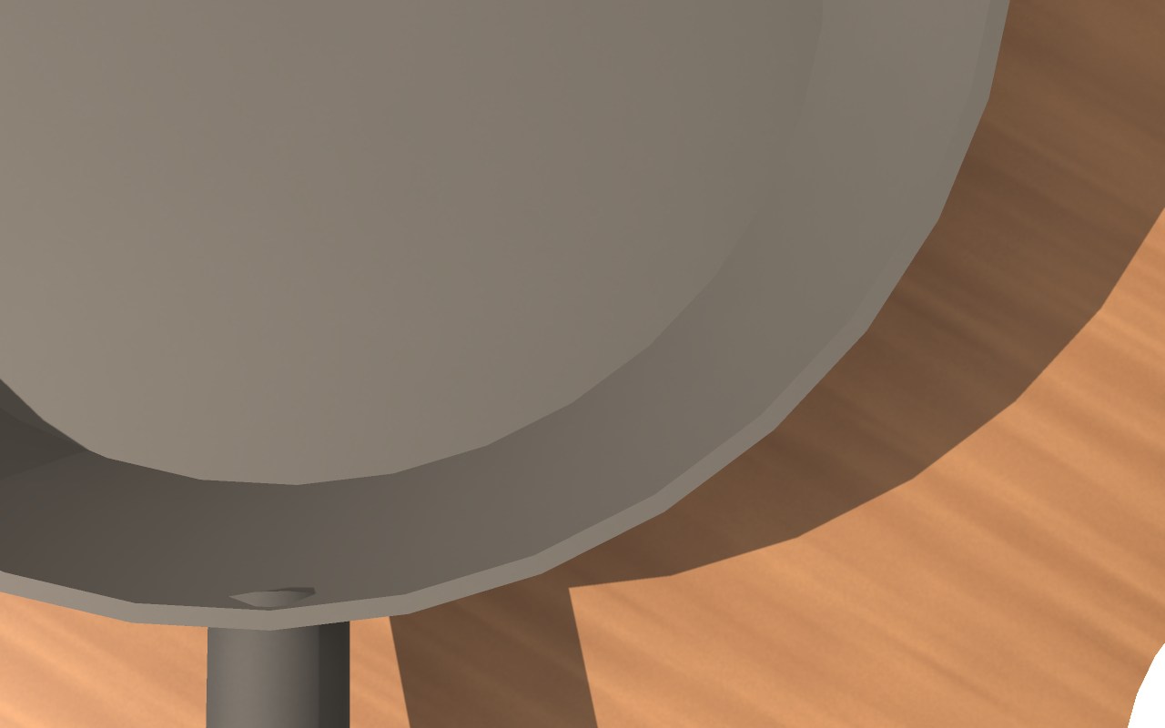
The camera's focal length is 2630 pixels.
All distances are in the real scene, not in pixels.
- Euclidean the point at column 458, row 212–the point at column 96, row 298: 0.063 metres
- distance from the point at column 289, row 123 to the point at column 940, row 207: 0.116 metres
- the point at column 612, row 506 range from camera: 0.402 metres
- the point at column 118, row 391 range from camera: 0.444 metres
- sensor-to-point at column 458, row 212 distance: 0.449 metres
